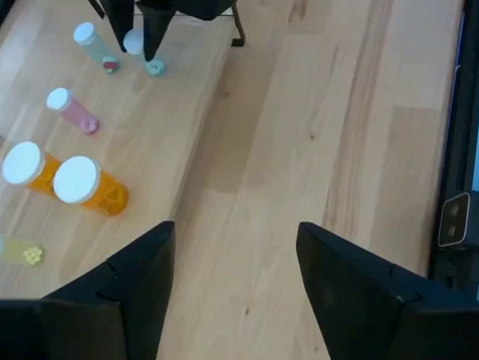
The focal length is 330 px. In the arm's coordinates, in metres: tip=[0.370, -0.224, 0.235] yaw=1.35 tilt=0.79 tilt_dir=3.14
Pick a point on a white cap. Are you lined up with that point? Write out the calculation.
White cap: pixel (76, 181)
Where the gripper would land, going straight down: (269, 299)
Gap right in the picture ~ -0.159 m
Gap up in the picture ~ 0.096 m
Picture right, in the arm's axes = (cos(yaw), sin(yaw)) = (cos(1.35), sin(1.35)) = (0.219, 0.976)
Picture up, in the arm's axes = (-sin(yaw), cos(yaw)) = (-0.976, 0.219)
Move = gap right * picture right + gap up * picture up = -0.159 * (0.219, 0.976) + 0.096 * (-0.976, 0.219) = (-0.129, -0.134) m
Target = tip + move = (0.370, -0.224) + (-0.129, -0.134) = (0.241, -0.358) m
Distance to move = sqrt((-0.129)**2 + (-0.134)**2) = 0.186 m
Lined up (within 0.02 m)? 0.186 >= 0.02, so no
